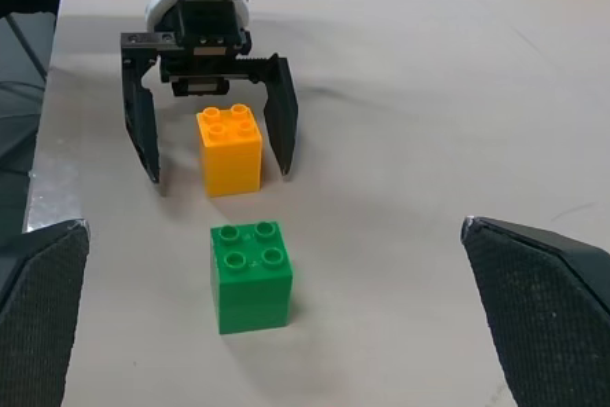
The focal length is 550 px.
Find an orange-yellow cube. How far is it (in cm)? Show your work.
Location: (230, 135)
Endpoints: (227, 111), (236, 193)
Size in the image = sqrt((236 - 227)^2 + (193 - 111)^2) = 82 px
Actual size ≈ 4.4 cm
Depth = focal length * actual size / size in the image = 550 * 4.4 / 82 = 29.5 cm
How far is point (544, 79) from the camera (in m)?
0.395
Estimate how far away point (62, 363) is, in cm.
8.4
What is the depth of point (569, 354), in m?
0.072
